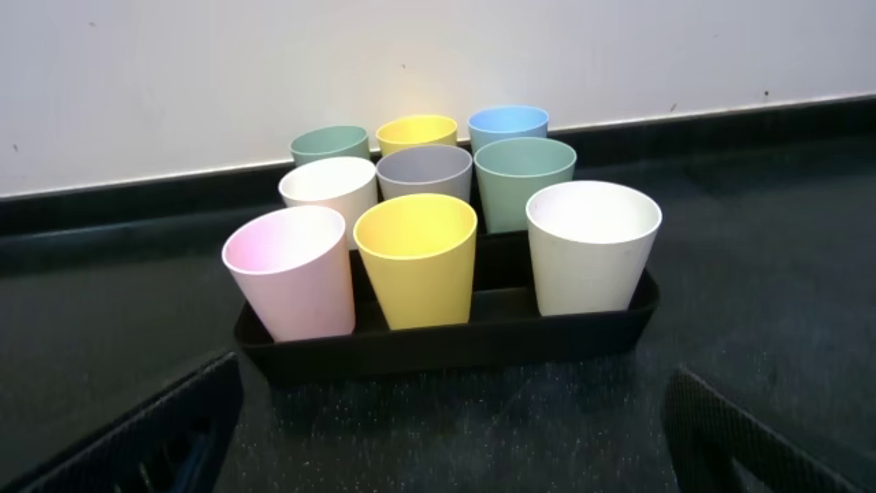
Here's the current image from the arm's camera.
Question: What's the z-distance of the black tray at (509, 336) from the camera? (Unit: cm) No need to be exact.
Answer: ~27 centimeters

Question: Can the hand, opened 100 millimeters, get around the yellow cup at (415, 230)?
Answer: Yes

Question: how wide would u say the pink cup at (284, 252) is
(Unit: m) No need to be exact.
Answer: ~0.07 meters

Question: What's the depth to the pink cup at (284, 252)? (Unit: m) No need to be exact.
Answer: ~0.30 meters

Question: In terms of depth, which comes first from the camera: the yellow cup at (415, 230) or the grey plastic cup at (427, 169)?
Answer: The yellow cup

